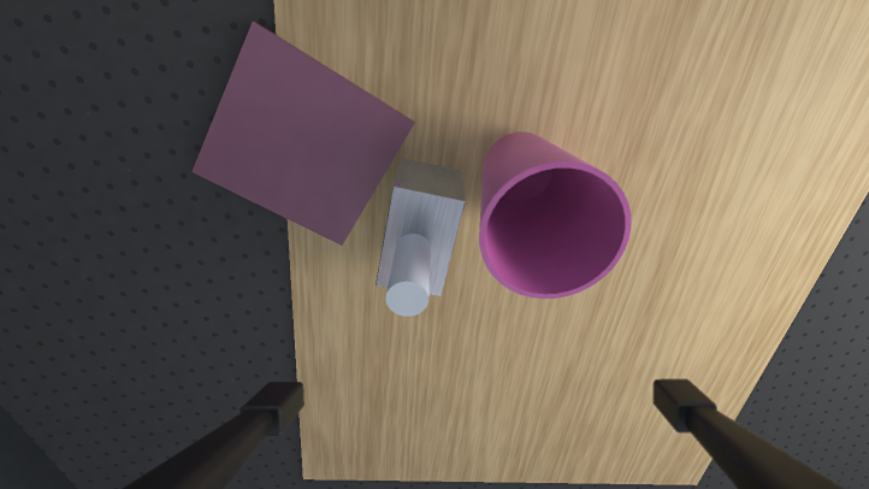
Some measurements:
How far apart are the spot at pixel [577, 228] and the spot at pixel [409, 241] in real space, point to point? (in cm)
about 9.9 centimetres
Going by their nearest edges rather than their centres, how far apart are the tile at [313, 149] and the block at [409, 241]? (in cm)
about 0.4 centimetres
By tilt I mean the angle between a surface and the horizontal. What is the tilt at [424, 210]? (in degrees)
about 0 degrees
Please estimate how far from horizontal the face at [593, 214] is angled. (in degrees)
about 84 degrees
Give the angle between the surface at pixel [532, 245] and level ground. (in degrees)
about 84 degrees
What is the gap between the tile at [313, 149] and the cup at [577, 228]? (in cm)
about 5.2 centimetres
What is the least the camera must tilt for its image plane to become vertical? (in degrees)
about 61 degrees
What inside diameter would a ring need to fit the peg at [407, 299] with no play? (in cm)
about 2.1 centimetres
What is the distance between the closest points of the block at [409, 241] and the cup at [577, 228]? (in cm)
about 0.9 centimetres
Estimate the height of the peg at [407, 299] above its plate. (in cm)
about 5.1 centimetres
